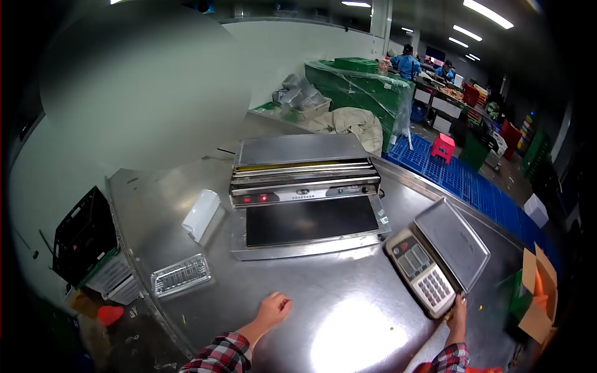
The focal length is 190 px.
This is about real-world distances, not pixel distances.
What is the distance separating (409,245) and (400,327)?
10.76 inches

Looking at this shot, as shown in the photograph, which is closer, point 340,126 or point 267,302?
point 267,302

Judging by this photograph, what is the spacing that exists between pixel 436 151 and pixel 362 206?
2381mm

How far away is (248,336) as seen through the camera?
1.132 ft

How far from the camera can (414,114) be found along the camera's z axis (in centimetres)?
308.4

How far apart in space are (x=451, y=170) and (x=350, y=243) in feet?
7.490

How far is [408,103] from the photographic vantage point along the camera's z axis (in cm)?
174.5

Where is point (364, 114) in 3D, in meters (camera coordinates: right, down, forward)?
(0.632, -0.744, 1.791)

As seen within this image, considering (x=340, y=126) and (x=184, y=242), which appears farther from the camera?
(x=340, y=126)

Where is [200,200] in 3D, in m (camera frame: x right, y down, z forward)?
(-0.379, 0.049, 0.641)

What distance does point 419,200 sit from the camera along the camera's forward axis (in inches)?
30.00

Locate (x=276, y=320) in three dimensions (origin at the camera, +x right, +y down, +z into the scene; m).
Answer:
(-0.065, 0.339, 0.395)

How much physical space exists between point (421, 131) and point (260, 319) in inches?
141.77

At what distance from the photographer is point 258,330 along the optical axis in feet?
1.185

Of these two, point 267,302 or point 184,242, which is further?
point 184,242

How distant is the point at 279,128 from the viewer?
116.1 cm

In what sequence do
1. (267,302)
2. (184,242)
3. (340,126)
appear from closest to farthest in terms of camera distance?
(267,302), (184,242), (340,126)

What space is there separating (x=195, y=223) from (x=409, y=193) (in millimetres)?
912

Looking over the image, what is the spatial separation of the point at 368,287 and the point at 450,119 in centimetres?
398.3

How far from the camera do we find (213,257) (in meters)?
0.561

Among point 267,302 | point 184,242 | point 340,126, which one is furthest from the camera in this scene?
point 340,126

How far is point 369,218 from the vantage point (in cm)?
59.2

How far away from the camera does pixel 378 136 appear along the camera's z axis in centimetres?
178.2
